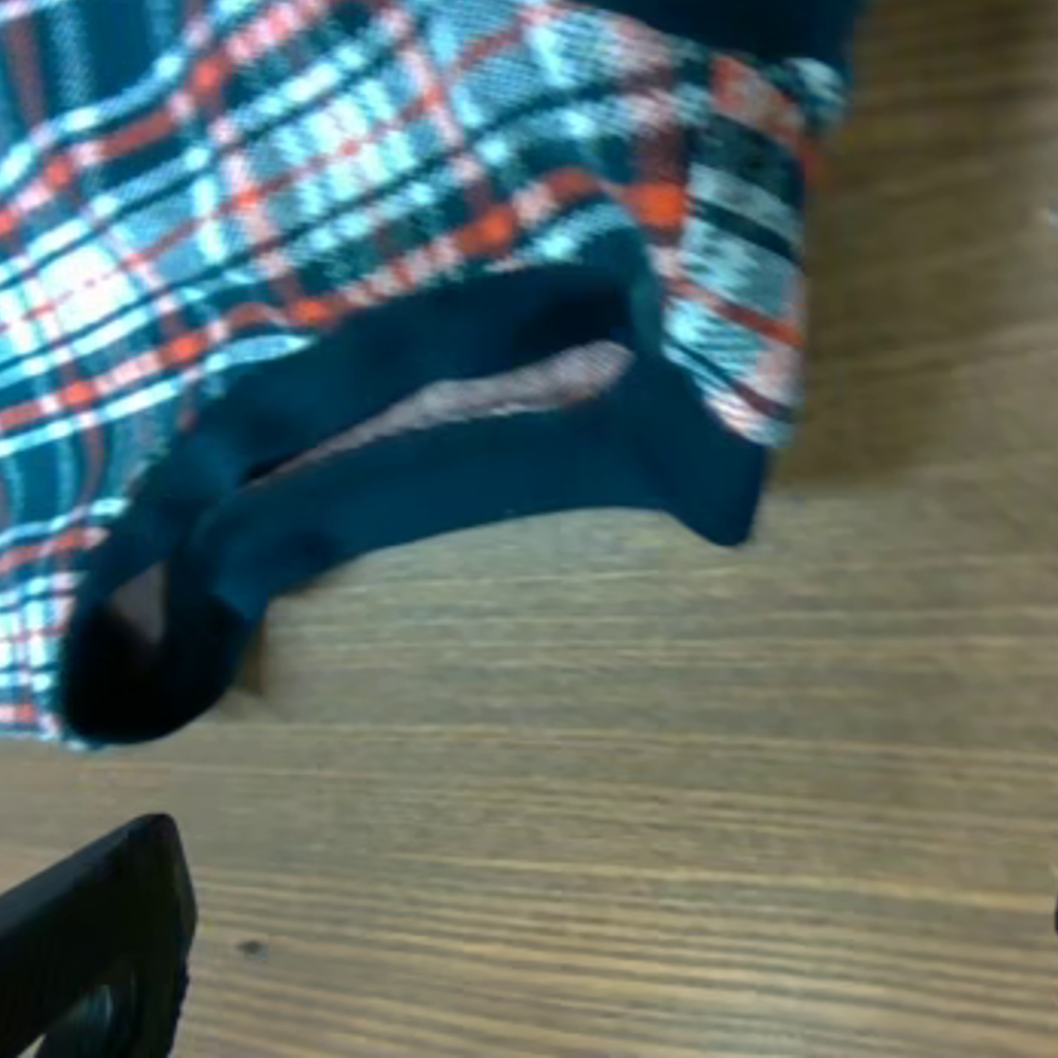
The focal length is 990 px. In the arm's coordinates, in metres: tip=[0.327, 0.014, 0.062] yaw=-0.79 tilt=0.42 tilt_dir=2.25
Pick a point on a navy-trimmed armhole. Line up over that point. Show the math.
Navy-trimmed armhole: pixel (635, 449)
Spot straight below the gripper: (841, 566)
Error right in the picture ≈ -0.032 m
Error up in the picture ≈ 0.018 m
Picture right, in the arm's axes = (cos(yaw), sin(yaw)) = (cos(-0.79), sin(-0.79)) = (0.704, -0.710)
Picture up, in the arm's axes = (-sin(yaw), cos(yaw)) = (0.710, 0.704)
Move = error right × picture right + error up × picture up = -0.032 × (0.704, -0.710) + 0.018 × (0.710, 0.704) = (-0.010, 0.035) m
Goal = tip + move = (0.327, 0.014) + (-0.010, 0.035) = (0.317, 0.049) m
Distance to move = √((-0.010)² + 0.035²) = 0.036 m
Lined up before the move (within 0.02 m)? 0.036 ≥ 0.02, so no
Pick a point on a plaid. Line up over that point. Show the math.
Plaid: pixel (105, 169)
Spot straight below the gripper: (841, 566)
Error right in the picture ≈ -0.135 m
Error up in the picture ≈ 0.057 m
Picture right, in the arm's axes = (cos(yaw), sin(yaw)) = (cos(-0.79), sin(-0.79)) = (0.704, -0.710)
Picture up, in the arm's axes = (-sin(yaw), cos(yaw)) = (0.710, 0.704)
Move = error right × picture right + error up × picture up = -0.135 × (0.704, -0.710) + 0.057 × (0.710, 0.704) = (-0.055, 0.136) m
Goal = tip + move = (0.327, 0.014) + (-0.055, 0.136) = (0.272, 0.150) m
Distance to move = √((-0.055)² + 0.136²) = 0.147 m
Lined up before the move (within 0.02 m)? 0.147 ≥ 0.02, so no
